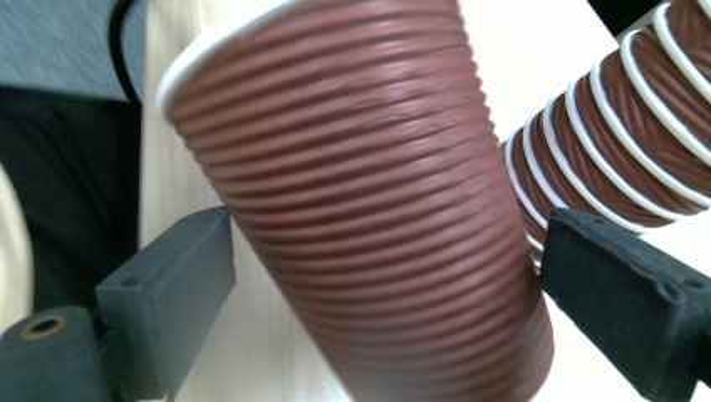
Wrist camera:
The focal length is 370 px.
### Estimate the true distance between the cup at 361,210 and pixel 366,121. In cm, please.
1.9 centimetres

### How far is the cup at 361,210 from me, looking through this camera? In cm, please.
7.9 centimetres

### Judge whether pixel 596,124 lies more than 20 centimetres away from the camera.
no

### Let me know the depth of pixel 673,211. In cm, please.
16.0 centimetres

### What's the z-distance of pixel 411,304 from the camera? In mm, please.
84 millimetres

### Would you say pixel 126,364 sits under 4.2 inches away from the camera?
yes

